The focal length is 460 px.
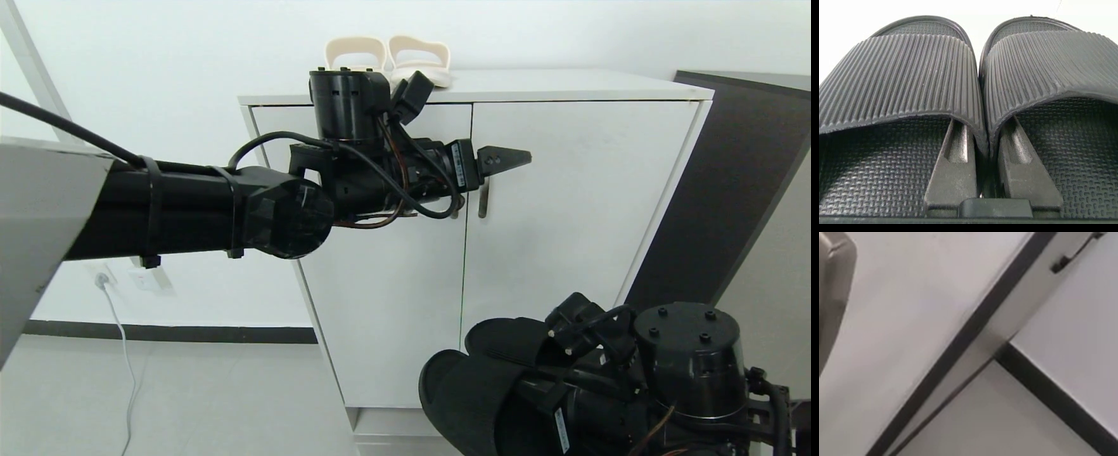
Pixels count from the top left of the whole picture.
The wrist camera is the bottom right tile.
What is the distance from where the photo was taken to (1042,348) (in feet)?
4.501

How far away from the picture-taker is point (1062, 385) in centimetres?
137.0

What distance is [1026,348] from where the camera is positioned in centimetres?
137.0

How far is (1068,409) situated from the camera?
4.418ft

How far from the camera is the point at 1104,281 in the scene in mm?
1453

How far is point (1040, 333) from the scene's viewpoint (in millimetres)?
1370

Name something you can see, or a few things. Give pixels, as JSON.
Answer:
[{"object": "door handles", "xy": [822, 287]}]

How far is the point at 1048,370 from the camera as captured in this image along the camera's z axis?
1.379 meters

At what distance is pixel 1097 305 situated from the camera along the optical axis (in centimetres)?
146.1
